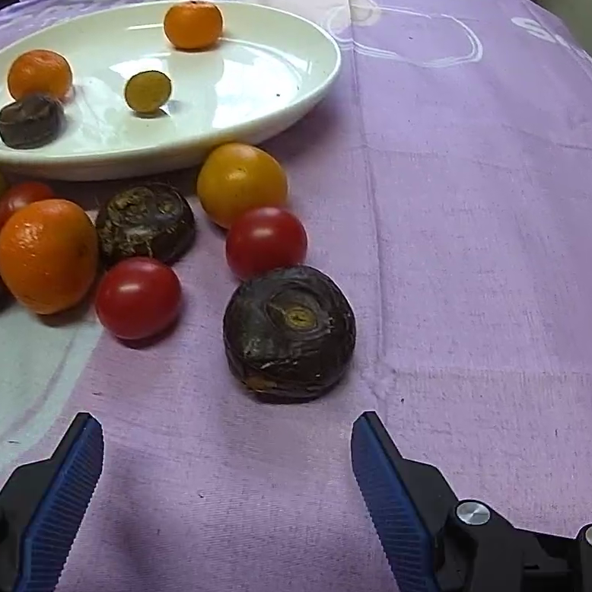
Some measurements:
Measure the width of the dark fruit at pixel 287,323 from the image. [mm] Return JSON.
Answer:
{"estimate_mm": 42}
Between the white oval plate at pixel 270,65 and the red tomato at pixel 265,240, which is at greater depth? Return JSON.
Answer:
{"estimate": "white oval plate"}
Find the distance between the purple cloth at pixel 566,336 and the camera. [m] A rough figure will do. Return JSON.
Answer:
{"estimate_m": 0.15}
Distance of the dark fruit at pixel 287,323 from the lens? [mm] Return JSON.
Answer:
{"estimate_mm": 144}
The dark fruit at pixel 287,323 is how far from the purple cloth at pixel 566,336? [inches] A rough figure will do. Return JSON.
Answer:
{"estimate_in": 5}
